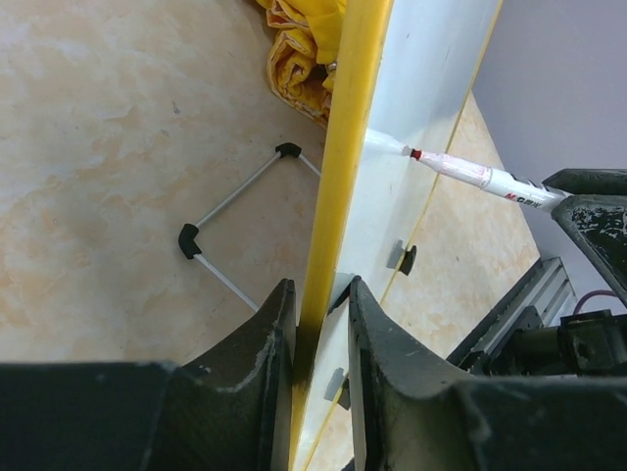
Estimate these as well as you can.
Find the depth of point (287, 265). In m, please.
Roughly 0.357 m from the viewpoint.
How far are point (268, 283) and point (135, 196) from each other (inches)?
Around 4.6 in.
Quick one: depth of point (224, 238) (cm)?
Estimated at 32.4 cm.
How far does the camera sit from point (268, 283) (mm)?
Roughly 339 mm.
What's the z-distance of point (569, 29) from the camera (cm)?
It's 69.0 cm away.
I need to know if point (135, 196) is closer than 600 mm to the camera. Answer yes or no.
Yes.
